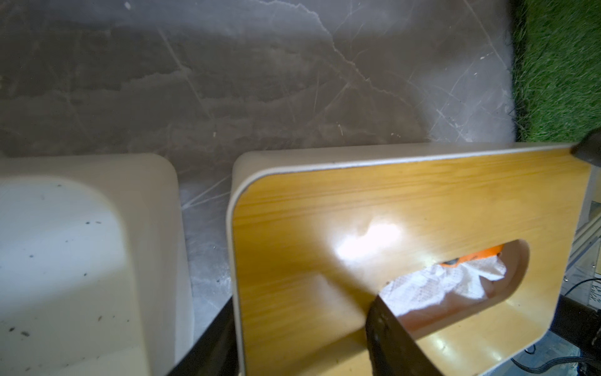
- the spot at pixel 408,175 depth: 8 centimetres
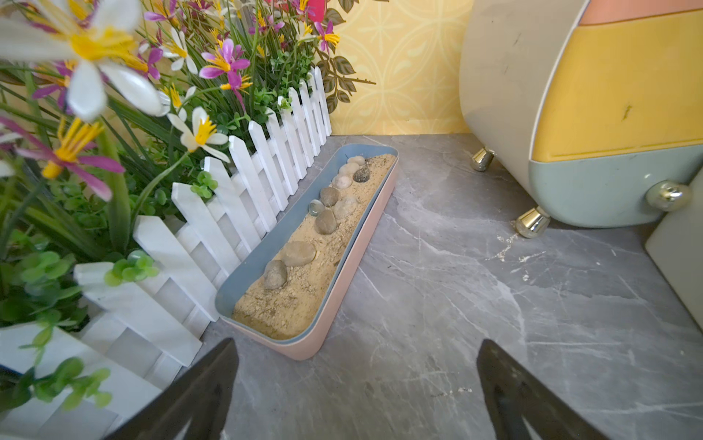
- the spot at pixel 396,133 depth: 50 centimetres
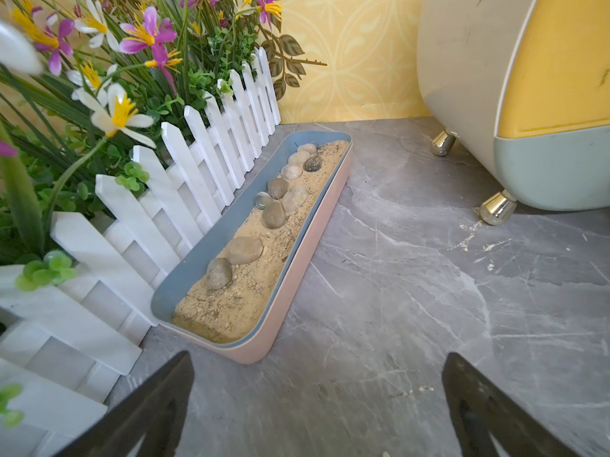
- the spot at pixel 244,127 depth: 37 centimetres
